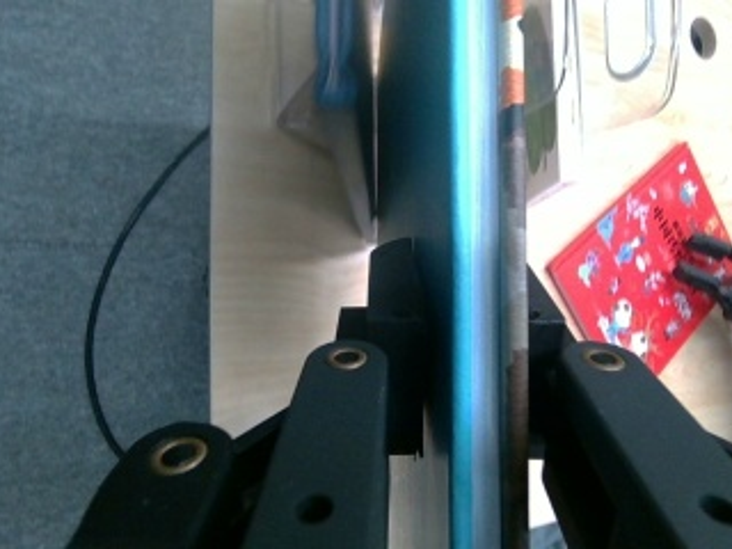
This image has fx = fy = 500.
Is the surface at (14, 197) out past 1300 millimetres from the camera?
no
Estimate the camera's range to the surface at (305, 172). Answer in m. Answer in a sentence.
The estimated depth of the surface at (305, 172) from the camera is 0.375 metres.
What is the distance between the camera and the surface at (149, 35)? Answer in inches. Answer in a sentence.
The camera sees the surface at (149, 35) at a depth of 36.9 inches.
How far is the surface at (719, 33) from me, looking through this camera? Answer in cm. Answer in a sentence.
Looking through the camera, the surface at (719, 33) is about 57.7 centimetres away.
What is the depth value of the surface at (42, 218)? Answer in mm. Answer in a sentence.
From where the picture was taken, the surface at (42, 218) is about 863 millimetres away.
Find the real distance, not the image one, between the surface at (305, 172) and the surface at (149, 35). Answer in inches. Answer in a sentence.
The vector from the surface at (305, 172) to the surface at (149, 35) has a length of 29.9 inches.
